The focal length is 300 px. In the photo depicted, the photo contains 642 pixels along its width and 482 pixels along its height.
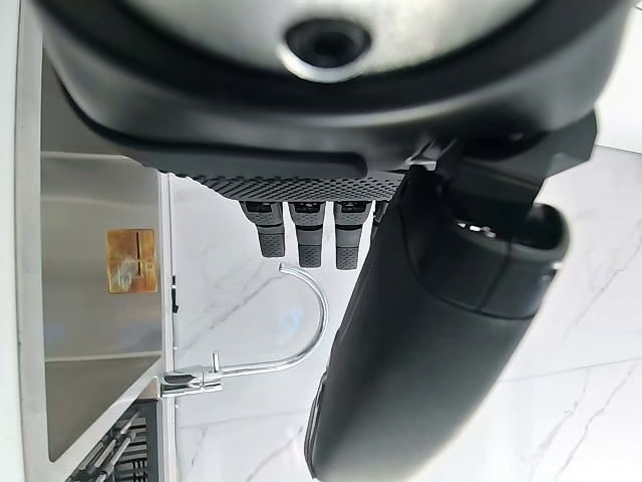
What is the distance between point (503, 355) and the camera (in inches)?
2.71

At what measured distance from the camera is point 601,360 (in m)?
0.74

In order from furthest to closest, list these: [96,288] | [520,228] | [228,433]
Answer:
[228,433], [96,288], [520,228]

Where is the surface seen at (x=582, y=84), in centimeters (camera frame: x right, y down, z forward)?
(4.2, -2.8, 5.0)

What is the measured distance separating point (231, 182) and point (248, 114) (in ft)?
0.11

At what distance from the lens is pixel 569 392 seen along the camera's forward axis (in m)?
0.71

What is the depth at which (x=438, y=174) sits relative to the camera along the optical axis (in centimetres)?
6.1

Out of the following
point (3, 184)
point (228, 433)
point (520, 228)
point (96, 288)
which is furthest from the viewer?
point (228, 433)

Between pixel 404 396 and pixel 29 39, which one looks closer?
pixel 404 396

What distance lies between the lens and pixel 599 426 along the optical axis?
0.73m

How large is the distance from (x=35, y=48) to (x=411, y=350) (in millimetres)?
231

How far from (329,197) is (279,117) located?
4.6 cm

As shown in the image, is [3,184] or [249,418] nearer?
[3,184]

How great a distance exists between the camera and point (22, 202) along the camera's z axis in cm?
15.0

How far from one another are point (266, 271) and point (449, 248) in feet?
2.11

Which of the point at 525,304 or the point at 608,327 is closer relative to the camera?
the point at 525,304

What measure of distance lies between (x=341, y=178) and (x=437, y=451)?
0.08 m

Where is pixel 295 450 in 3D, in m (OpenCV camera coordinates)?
(-0.088, 0.447, 0.690)

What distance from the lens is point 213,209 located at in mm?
649

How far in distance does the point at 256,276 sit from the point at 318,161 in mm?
637

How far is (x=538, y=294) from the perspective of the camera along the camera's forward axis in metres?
0.06

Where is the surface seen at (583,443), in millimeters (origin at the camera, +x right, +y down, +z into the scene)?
(596, 453, 715)

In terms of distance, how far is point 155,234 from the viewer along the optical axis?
1.753ft
